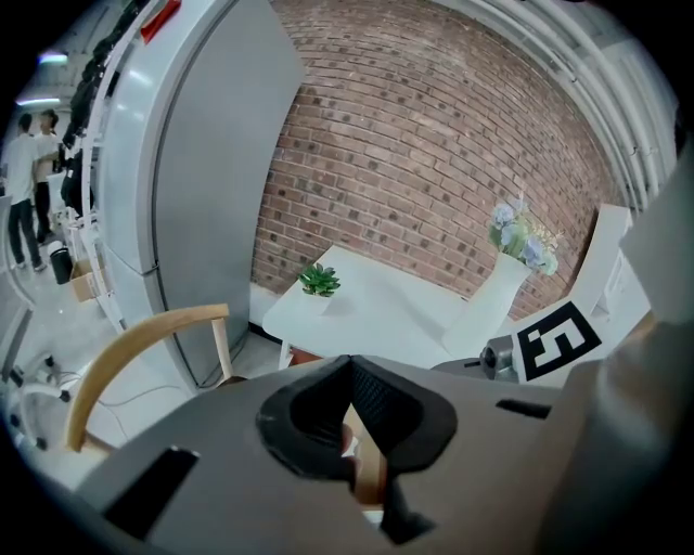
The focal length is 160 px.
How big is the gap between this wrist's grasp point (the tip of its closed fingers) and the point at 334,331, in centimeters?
17.3

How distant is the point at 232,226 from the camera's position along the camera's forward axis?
21.92 inches

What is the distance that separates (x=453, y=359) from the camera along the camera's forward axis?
298 millimetres

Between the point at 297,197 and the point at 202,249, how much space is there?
18.62 inches

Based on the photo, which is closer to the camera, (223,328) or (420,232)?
(223,328)

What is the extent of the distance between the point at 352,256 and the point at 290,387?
68.1 cm

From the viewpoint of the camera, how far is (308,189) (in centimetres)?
70.3

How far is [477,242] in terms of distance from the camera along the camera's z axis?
706 mm

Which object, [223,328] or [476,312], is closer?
[476,312]

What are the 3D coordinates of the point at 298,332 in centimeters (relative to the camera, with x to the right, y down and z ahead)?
(-7.9, 8.8, 24.5)

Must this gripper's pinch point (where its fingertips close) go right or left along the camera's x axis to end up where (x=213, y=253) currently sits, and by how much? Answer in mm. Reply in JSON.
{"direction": "left", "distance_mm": 507}

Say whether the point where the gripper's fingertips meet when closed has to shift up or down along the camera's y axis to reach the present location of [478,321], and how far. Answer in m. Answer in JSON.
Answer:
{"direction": "down", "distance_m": 0.039}

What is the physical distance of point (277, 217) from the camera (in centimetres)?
76.4

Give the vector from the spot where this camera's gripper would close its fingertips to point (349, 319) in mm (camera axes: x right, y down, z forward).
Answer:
(-6, 32, 209)

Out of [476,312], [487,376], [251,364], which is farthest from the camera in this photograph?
[251,364]

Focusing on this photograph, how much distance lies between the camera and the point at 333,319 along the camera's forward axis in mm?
303

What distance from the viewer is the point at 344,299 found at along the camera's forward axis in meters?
0.377

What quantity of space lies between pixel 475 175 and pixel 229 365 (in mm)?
1212

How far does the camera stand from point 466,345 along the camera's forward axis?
11.58 inches

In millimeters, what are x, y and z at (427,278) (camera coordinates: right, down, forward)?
(411, 8, 806)

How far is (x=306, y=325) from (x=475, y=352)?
14.15 inches

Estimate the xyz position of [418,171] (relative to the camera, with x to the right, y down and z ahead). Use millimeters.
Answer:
(308, -467, 626)

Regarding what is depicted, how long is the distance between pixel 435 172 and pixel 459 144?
19.9 centimetres

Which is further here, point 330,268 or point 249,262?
point 249,262

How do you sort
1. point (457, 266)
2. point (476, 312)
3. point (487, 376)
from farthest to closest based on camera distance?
point (457, 266)
point (476, 312)
point (487, 376)

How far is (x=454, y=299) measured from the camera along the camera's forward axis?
68.7 cm

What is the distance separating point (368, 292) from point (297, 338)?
0.858ft
